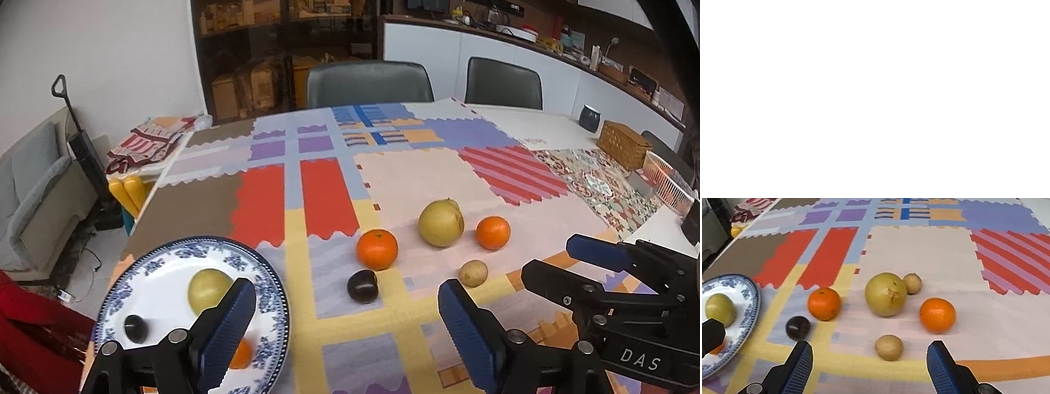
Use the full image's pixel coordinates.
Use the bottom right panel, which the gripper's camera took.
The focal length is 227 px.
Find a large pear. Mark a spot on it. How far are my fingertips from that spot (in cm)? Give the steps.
Where the fingertips would meet: pixel (871, 346), depth ≈ 12.9 cm
Large pear: pixel (885, 293), depth ≈ 24.0 cm
Forward = object depth - fingertip depth = 24.0 - 12.9 = 11.1 cm
Right of the fingertips ≈ 1.6 cm
Down from the fingertips ≈ -2.6 cm
Straight-line distance = sqrt(forward^2 + right^2 + down^2) = sqrt(11.1^2 + 1.6^2 + (-2.6)^2) = 11.5 cm
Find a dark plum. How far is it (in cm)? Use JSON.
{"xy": [797, 326], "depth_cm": 24.3}
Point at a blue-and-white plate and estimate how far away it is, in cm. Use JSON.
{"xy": [751, 288], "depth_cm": 32.1}
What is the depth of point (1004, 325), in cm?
23.2
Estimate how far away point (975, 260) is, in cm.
32.5
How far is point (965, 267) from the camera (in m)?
0.316
